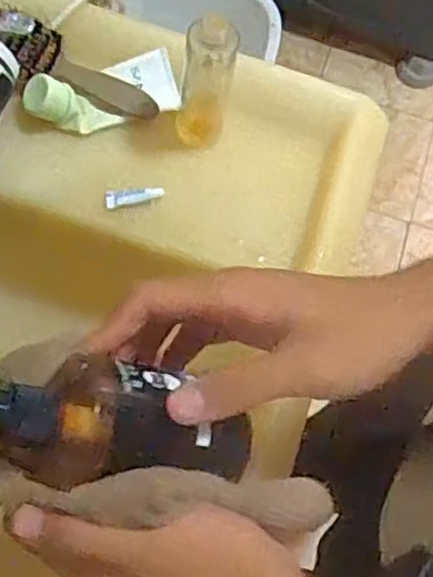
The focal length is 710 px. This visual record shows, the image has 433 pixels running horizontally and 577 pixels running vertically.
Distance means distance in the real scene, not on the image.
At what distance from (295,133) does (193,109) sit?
104 millimetres

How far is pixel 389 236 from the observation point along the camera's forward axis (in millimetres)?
1552

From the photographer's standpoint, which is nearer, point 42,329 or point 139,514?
point 139,514

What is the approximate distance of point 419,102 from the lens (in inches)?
68.04

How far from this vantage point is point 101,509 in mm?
290

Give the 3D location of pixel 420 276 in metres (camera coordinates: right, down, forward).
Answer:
(0.094, -0.006, 0.336)

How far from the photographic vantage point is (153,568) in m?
0.290

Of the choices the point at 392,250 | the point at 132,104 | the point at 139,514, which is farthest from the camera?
the point at 392,250

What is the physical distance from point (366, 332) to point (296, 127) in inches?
16.20

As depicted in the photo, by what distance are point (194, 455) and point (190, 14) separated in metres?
1.166

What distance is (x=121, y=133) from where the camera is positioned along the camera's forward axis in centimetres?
66.7

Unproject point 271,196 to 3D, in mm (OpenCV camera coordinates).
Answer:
(52, -88, 680)

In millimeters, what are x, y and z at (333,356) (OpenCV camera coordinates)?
(49, 29, 305)

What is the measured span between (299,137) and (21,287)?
310 mm

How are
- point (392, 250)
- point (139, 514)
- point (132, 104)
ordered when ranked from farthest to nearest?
1. point (392, 250)
2. point (132, 104)
3. point (139, 514)

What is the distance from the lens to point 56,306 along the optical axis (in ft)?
2.340

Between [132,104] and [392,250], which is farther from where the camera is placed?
[392,250]

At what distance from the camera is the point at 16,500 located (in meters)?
0.309

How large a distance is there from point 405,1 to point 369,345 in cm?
148.5

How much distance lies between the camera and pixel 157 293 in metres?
0.319

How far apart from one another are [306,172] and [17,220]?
279mm

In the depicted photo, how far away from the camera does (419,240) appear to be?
1.561 meters
